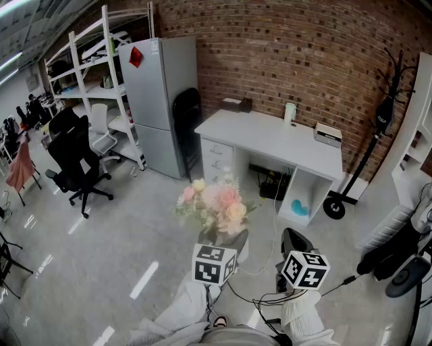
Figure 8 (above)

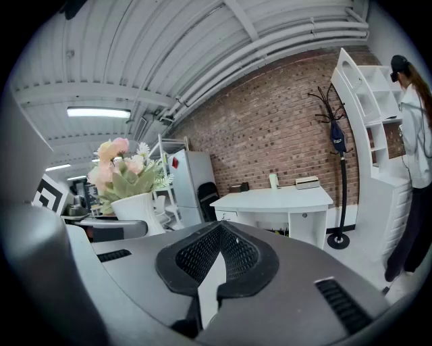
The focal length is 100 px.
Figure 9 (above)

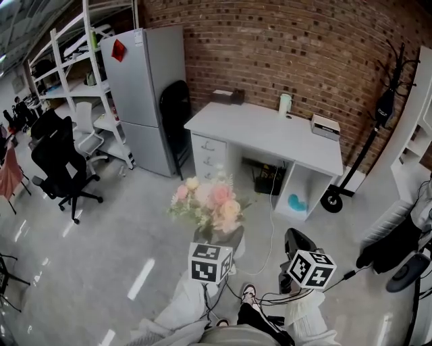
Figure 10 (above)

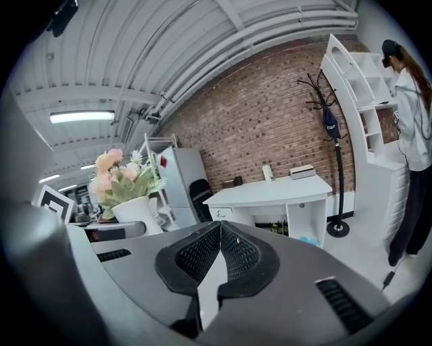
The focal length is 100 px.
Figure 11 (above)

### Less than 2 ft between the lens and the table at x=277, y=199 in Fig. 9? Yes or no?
no

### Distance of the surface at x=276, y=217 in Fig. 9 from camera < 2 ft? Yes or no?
no

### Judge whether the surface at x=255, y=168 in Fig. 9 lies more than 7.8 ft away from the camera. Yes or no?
no

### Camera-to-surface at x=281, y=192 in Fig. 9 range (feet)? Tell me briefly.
Close to 3.3 ft.

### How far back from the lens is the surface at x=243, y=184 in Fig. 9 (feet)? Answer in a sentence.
I'd say 4.8 ft.

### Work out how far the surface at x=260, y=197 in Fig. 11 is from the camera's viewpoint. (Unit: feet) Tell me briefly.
Around 2.7 ft.

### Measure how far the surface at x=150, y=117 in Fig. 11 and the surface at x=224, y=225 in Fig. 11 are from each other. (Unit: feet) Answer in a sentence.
The distance is about 8.4 ft.

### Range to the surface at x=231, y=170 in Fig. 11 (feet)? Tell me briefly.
Approximately 5.0 ft.

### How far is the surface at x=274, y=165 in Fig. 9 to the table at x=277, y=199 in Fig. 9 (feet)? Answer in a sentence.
That's roughly 1.8 ft.

